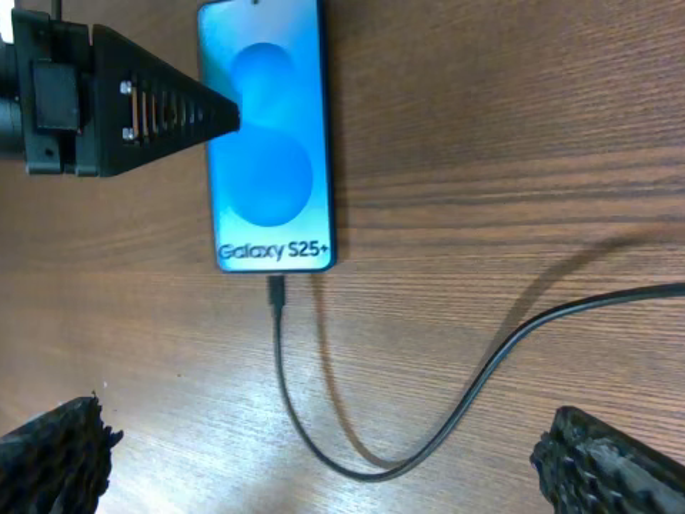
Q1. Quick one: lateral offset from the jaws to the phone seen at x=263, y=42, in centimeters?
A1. Just about 4 centimeters to the left.

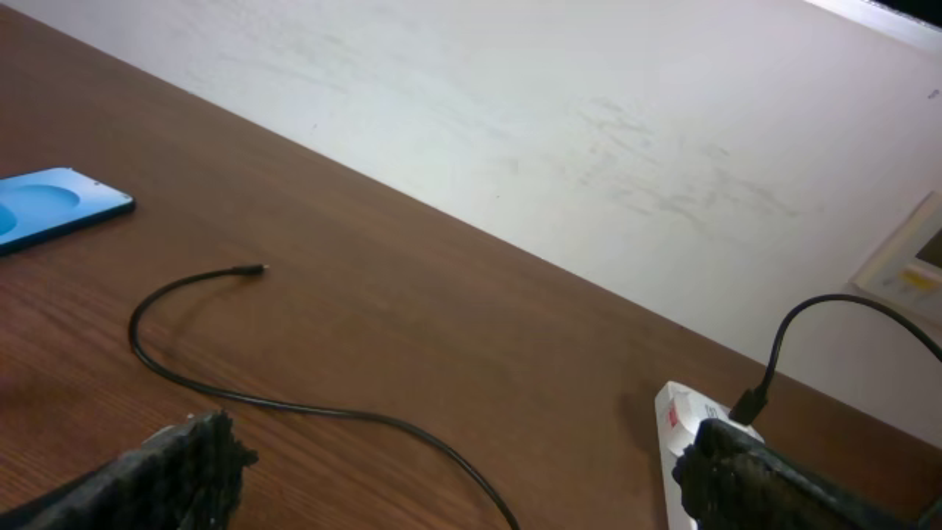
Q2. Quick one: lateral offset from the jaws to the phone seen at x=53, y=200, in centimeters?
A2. Just about 32 centimeters to the left.

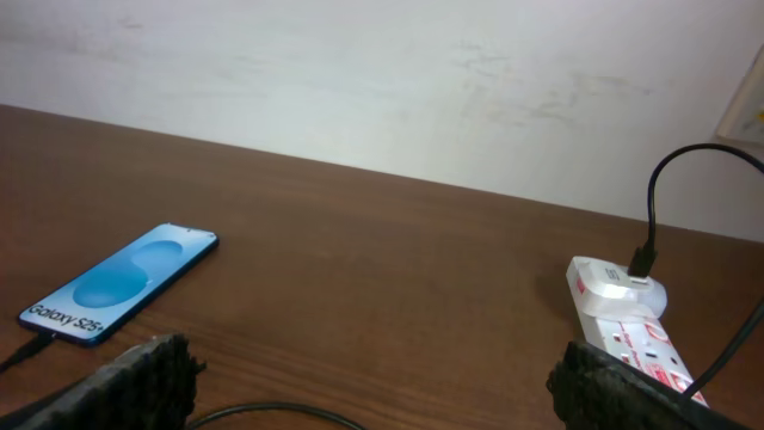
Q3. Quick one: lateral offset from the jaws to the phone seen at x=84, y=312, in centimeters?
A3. Just about 23 centimeters to the left.

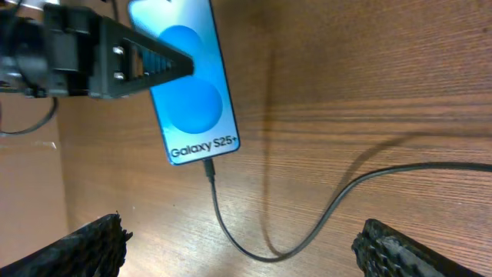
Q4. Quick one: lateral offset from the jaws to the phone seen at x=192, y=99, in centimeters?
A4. Just about 5 centimeters to the left.

